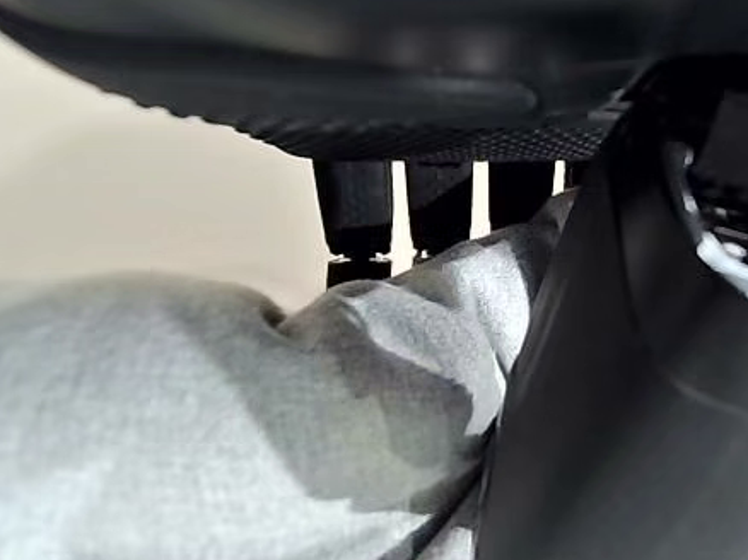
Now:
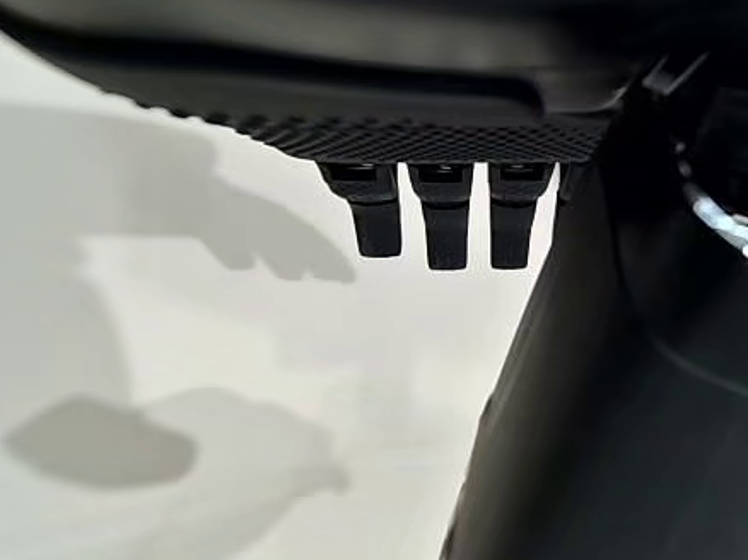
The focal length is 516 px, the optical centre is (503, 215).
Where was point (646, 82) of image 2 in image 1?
on the gripper
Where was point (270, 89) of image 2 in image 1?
on the gripper
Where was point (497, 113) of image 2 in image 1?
on the gripper
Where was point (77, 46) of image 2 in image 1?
on the gripper
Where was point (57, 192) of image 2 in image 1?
hidden
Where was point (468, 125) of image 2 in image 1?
on the gripper
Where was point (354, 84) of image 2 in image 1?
on the gripper
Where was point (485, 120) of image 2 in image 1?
on the gripper
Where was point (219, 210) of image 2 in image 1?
hidden
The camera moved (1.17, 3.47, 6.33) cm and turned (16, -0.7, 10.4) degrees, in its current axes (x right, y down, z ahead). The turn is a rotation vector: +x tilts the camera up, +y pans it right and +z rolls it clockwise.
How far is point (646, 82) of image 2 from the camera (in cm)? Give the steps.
Match in image 1: it moves with the camera, so can't triangulate
Estimated depth: about 7.3 cm
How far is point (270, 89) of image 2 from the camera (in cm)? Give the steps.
Match in image 1: it moves with the camera, so can't triangulate
Estimated depth: about 7.4 cm
